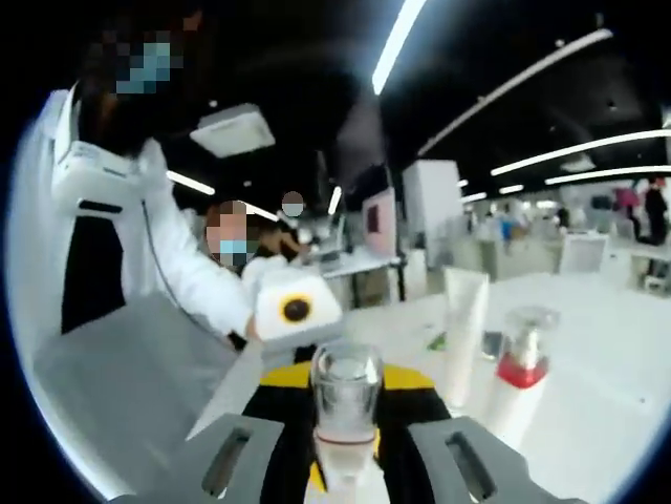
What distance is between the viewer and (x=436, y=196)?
3.700 metres

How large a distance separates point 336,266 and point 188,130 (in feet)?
8.984

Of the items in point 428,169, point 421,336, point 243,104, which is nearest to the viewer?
point 421,336

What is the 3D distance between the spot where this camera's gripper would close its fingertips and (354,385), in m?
0.045

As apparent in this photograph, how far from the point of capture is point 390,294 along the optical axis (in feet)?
6.817

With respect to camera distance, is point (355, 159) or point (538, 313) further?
point (355, 159)

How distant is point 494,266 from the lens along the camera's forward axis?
8.208 feet

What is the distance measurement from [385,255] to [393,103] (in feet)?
9.205

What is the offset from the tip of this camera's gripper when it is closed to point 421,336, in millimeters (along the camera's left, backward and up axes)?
(-148, -323, -104)

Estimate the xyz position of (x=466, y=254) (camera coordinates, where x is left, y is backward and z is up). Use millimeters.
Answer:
(-1781, -3069, 132)

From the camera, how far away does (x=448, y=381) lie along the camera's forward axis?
0.203 m

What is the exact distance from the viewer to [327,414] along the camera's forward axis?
0.261 feet

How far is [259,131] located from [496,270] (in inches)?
141.02

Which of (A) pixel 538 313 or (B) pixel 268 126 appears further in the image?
(B) pixel 268 126

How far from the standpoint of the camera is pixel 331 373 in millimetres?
89

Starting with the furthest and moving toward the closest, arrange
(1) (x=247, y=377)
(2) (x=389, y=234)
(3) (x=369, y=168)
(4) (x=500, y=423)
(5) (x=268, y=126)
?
1. (5) (x=268, y=126)
2. (2) (x=389, y=234)
3. (3) (x=369, y=168)
4. (1) (x=247, y=377)
5. (4) (x=500, y=423)

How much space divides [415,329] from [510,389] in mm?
395

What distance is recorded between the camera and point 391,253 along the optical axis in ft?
2.512

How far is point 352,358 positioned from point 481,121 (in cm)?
388.3

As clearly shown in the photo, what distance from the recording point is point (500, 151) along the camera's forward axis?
307.4 centimetres

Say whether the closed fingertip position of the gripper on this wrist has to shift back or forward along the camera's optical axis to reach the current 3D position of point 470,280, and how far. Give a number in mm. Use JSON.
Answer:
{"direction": "forward", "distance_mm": 54}

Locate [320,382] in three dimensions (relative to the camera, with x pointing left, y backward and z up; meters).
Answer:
(0.012, -0.084, -0.050)

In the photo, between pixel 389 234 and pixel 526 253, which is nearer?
pixel 389 234

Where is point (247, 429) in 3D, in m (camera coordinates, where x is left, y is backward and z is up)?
(0.032, -0.050, -0.052)

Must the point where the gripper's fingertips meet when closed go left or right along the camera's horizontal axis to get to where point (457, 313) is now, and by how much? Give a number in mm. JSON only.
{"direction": "right", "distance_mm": 94}

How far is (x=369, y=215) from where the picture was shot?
97.0 cm

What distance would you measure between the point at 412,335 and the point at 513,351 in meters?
0.358
